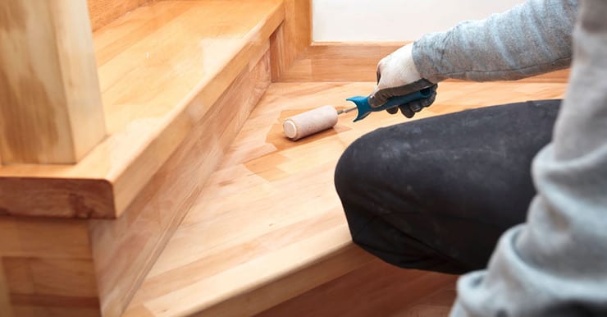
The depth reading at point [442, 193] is 1.5 m.
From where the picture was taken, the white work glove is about 1.8 m away.
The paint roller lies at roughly 2.2 m from the camera.
